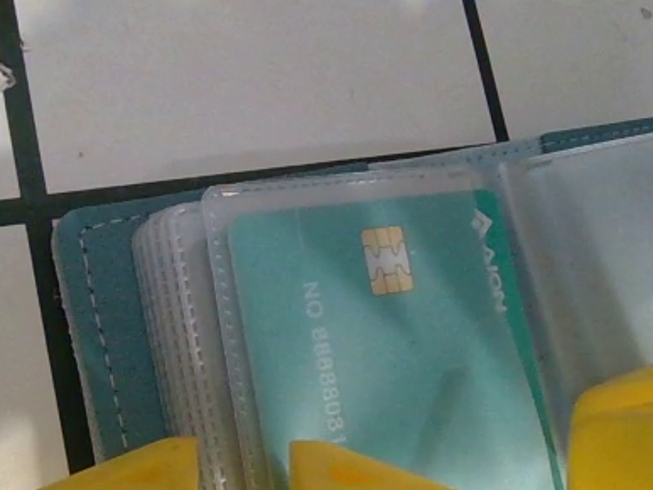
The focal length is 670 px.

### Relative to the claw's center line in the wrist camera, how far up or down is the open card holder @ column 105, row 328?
Up 0.6 in

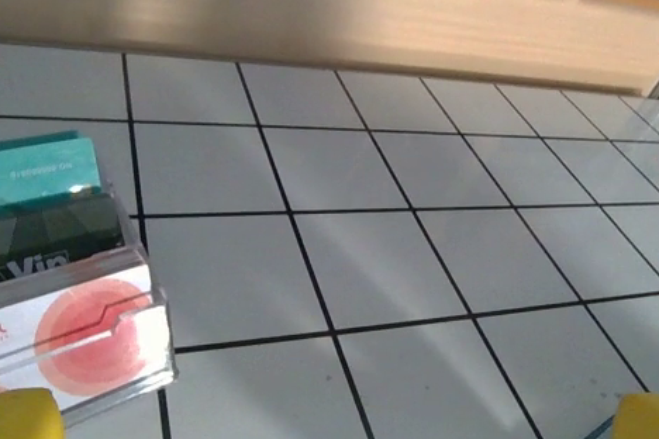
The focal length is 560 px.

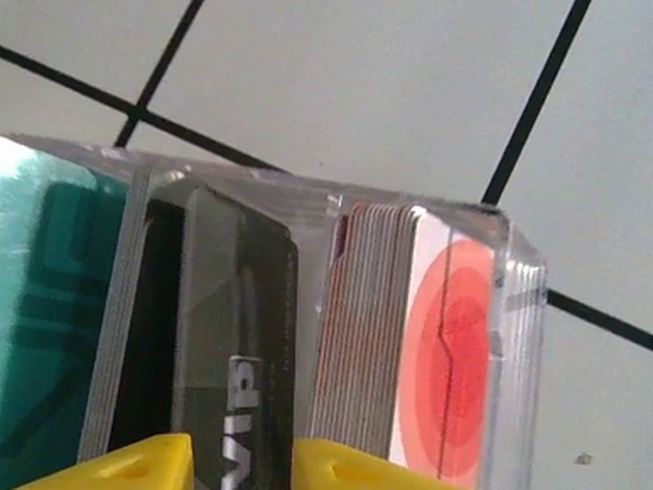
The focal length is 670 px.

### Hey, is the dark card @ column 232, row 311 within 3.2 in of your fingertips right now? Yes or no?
Yes

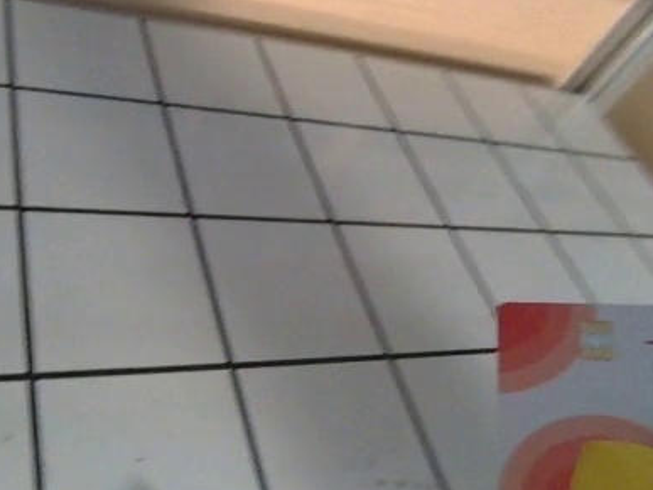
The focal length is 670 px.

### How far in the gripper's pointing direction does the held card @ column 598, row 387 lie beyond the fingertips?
Approx. 3.2 in

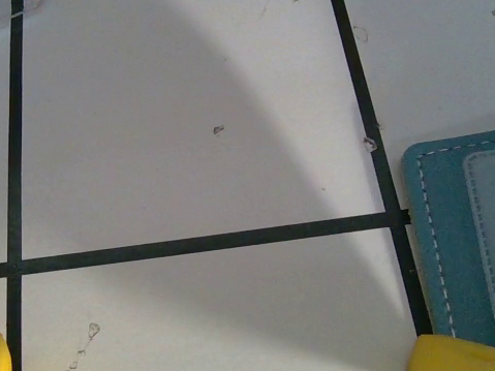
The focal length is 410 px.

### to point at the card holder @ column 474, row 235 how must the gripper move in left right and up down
Right 2.5 in, up 0.9 in

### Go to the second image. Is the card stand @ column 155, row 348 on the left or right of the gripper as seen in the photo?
Left

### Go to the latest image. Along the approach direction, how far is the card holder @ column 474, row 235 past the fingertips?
Approx. 0.6 in

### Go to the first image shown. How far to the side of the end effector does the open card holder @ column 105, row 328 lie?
Left 0.8 in

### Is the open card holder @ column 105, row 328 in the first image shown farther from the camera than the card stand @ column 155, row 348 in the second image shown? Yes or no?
No

